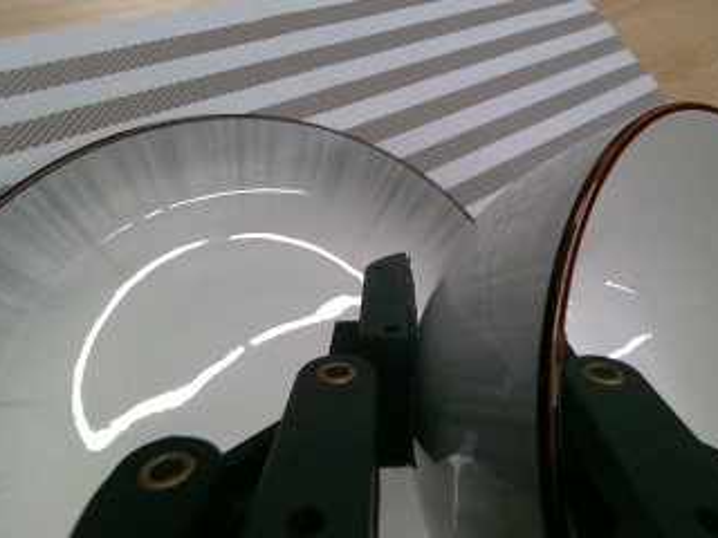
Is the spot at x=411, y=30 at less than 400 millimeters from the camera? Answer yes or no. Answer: Yes.
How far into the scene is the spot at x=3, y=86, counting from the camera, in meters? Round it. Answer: It's roughly 0.18 meters from the lens.
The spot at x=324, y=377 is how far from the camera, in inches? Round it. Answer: That's 3 inches.
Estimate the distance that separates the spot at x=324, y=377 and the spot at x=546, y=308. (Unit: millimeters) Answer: My estimate is 34 millimeters.
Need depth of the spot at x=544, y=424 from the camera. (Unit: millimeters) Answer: It's about 63 millimeters away.
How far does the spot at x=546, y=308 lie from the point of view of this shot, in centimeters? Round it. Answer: The spot at x=546, y=308 sits about 7 centimeters away.
